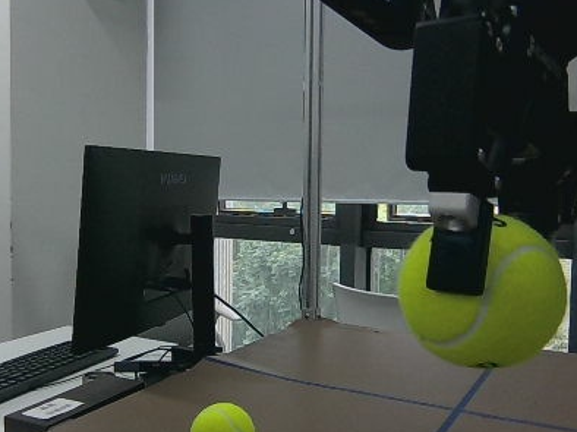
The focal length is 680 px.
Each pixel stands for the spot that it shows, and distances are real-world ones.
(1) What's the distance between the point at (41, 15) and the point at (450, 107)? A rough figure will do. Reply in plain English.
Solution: That's roughly 96 inches.
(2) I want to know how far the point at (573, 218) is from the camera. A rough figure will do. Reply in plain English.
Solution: I'd say 14 inches.
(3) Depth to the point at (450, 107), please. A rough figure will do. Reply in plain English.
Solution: 10 inches from the camera.
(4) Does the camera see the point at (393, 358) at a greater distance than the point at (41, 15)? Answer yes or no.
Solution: no
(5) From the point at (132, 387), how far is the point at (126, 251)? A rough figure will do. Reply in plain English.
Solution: Looks like 9 inches.
